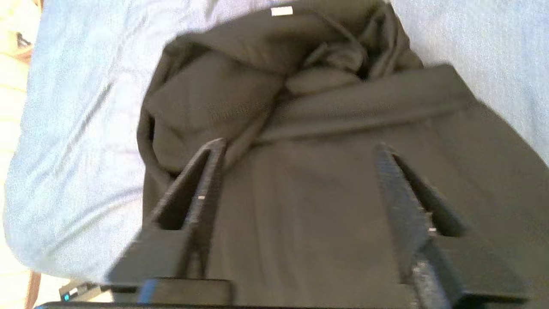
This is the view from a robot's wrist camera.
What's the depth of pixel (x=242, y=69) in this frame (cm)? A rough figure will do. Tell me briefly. The depth is 29 cm.
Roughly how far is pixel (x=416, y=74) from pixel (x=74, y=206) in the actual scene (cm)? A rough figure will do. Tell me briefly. About 54 cm apart.
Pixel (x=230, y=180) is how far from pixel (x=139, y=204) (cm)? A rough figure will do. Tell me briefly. Just about 18 cm.
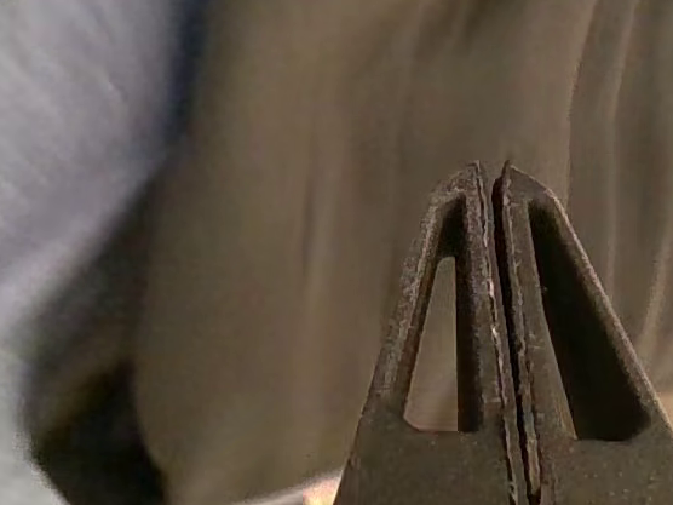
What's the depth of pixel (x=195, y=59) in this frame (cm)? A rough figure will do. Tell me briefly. The depth is 22 cm.
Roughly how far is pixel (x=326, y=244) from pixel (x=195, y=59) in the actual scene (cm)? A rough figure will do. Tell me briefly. About 6 cm apart.
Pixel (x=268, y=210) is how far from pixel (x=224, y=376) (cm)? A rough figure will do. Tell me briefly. Just about 4 cm.
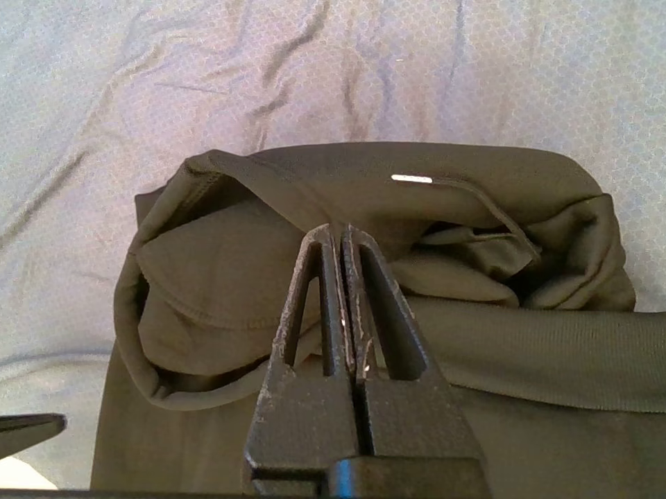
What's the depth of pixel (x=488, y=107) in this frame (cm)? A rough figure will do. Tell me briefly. The depth is 36 cm.
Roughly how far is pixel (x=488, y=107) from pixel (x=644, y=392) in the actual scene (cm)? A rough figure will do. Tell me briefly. About 22 cm apart.
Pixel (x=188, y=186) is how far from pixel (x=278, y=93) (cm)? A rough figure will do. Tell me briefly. Just about 15 cm.
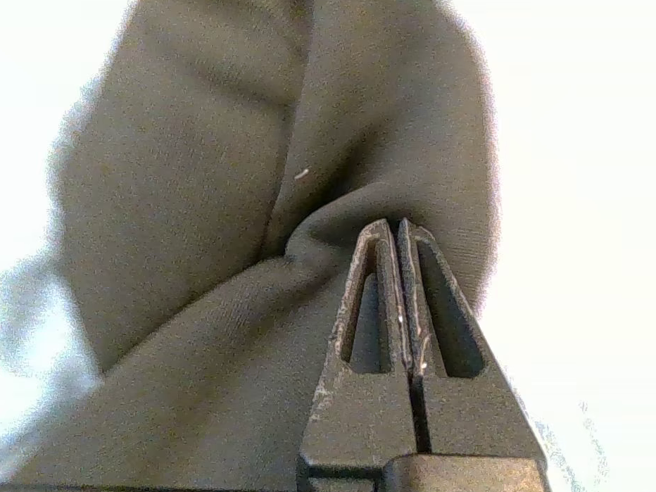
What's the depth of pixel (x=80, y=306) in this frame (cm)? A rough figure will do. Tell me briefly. The depth is 17 cm.
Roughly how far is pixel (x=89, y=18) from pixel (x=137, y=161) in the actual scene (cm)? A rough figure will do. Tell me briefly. About 9 cm apart.
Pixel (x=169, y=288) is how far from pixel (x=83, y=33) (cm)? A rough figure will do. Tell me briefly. Just about 13 cm.
